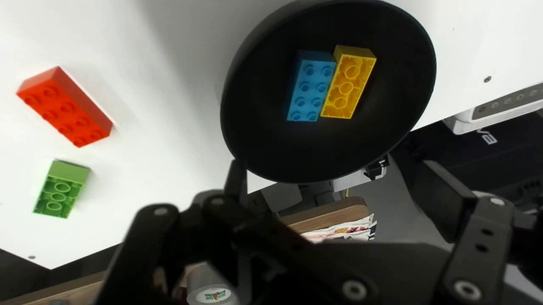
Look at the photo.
| width of the red block at (68, 110) (cm) | 3.7 |
| the black bowl at (271, 140) depth from viewpoint (cm) | 30.0 |
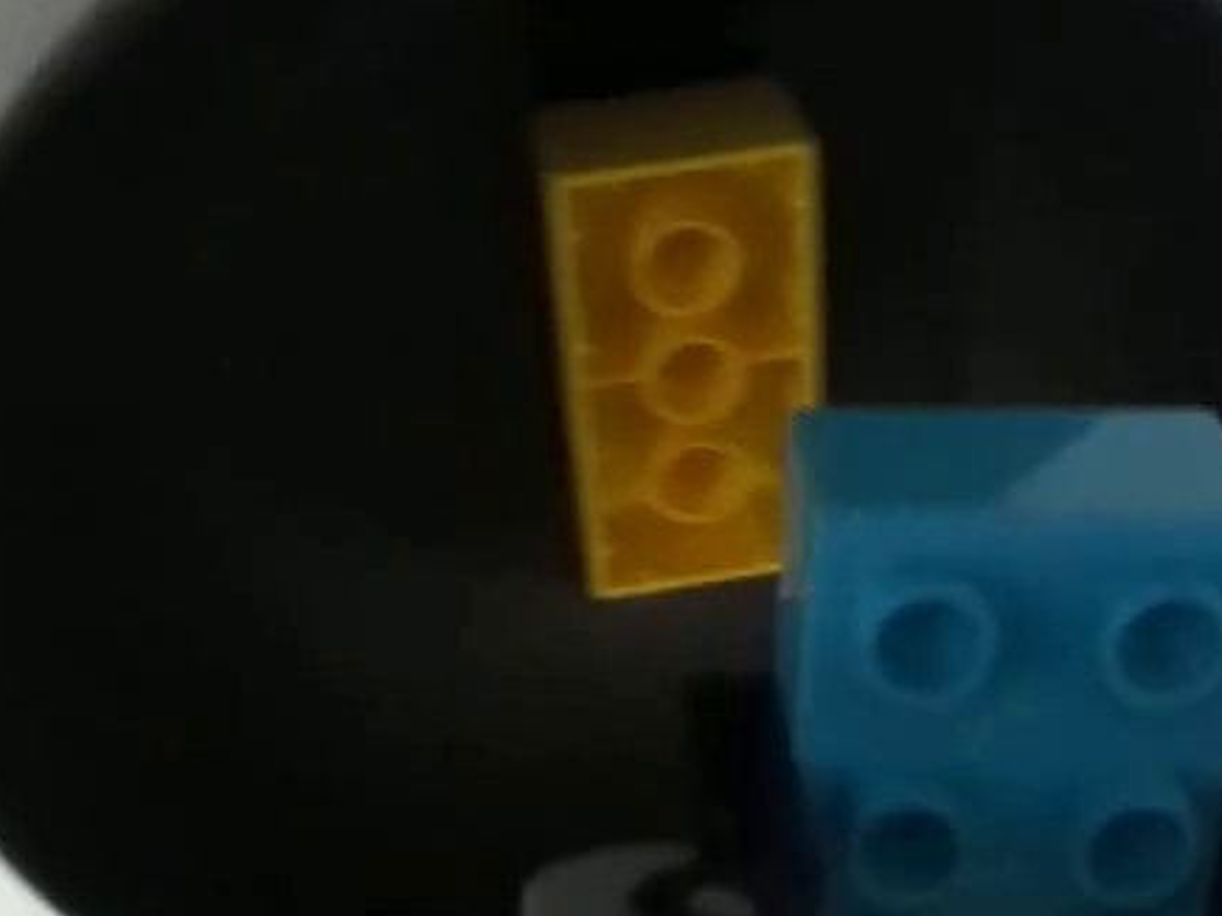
| width of the yellow brick at (698, 386) (cm) | 3.1 |
| the blue brick at (1015, 723) depth from viewpoint (cm) | 14.5 |
